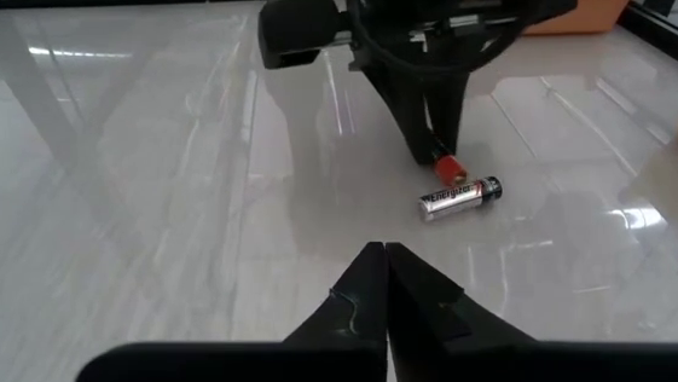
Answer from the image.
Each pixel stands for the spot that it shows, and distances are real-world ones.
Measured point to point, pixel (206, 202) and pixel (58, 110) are 183 millimetres apart.
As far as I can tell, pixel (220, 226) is 220 millimetres from the camera.
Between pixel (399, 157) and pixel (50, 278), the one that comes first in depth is pixel (50, 278).
